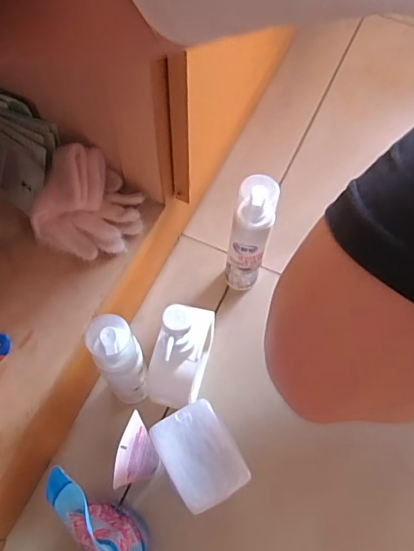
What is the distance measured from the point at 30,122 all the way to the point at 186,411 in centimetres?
37.8

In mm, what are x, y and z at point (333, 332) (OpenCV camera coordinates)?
(100, 48, 358)

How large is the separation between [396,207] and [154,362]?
28.0cm

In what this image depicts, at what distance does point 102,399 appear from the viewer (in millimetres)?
544

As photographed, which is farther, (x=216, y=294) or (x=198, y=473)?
(x=216, y=294)

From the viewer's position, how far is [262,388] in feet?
1.927

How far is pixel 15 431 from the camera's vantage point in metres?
0.418

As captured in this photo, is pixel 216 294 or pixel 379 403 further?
pixel 216 294

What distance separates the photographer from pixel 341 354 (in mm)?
355

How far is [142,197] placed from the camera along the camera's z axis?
0.541 metres

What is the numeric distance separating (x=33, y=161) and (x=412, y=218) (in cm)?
39.5

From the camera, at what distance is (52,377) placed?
452 mm

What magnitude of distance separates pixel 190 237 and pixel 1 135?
0.909 ft

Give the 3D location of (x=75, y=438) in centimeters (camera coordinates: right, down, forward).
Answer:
(-15.6, 19.5, 50.8)

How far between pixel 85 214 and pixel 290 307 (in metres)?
0.264

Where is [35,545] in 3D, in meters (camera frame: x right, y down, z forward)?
(-0.200, 0.316, 0.486)

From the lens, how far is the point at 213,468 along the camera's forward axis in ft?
1.139

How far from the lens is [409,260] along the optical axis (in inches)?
13.12

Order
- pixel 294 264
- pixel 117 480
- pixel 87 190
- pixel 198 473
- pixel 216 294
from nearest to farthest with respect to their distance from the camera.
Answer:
1. pixel 198 473
2. pixel 117 480
3. pixel 294 264
4. pixel 87 190
5. pixel 216 294

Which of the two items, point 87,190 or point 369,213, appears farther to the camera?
point 87,190

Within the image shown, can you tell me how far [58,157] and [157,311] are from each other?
0.764 ft

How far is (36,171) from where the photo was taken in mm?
515

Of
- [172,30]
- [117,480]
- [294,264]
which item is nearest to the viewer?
[172,30]
